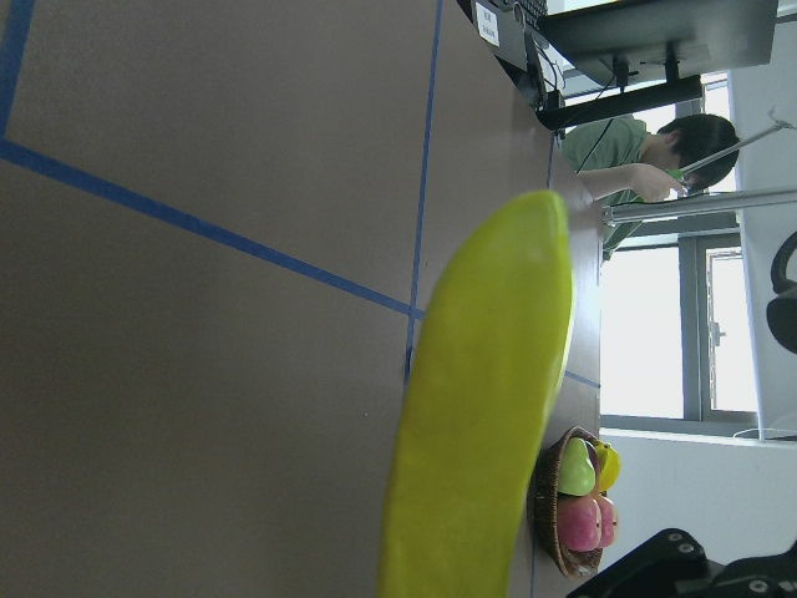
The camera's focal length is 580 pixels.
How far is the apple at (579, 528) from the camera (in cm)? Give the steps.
Actual size ≈ 8.0 cm
Opposite edges: (579, 497), (579, 551)
Apparent size = 551 − 497 = 54 px
Distance = focal length × actual size ÷ apparent size = 580 × 8.0 ÷ 54 = 85.9 cm
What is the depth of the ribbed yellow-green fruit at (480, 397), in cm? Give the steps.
Actual size ≈ 3.1 cm
Opposite edges: (410, 381), (548, 414)
Apparent size = √((548 − 410)² + (414 − 381)²) = 142 px
Distance = focal length × actual size ÷ apparent size = 580 × 3.1 ÷ 142 = 12.7 cm
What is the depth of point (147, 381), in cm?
33.7
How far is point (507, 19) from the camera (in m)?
0.971
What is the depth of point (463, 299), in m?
0.127
